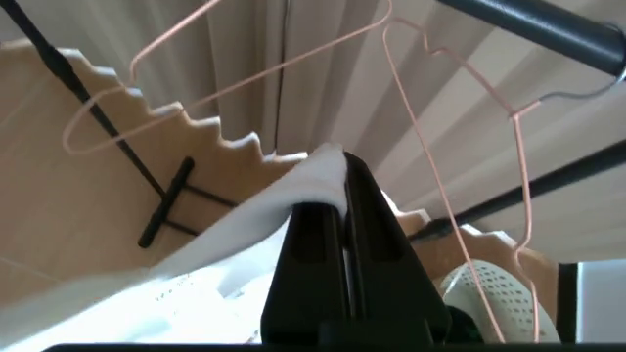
(1) Say the depth of the spot at pixel 414,106. Measure in m. Leave out the unit.
Solution: 0.85
(2) For this image, is the camera closer to the spot at pixel 145,103 or not, when compared with the spot at pixel 58,265?
Solution: no
(3) Tell me the distance between the camera and the spot at pixel 241,162. Measure in m. Leave out the unit.
Solution: 1.40
(4) what depth is the spot at pixel 223,183 at
Measure in m. Leave out the unit.
Solution: 1.35
(5) How distant is the spot at pixel 414,106 from the spot at pixel 241,162 (m)? Leave out the unit.
Solution: 0.81
(6) In this picture, how far from the camera is the spot at pixel 546,295 (m)? Leave out the unit.
Solution: 1.39
(7) Checking: how far is the spot at pixel 146,188 from my camera right now (m)? Leave out the unit.
Solution: 1.30
(8) Tell me the distance between the spot at pixel 58,265 and the spot at pixel 145,103. Measure in m. Leave out the unit.
Solution: 0.74
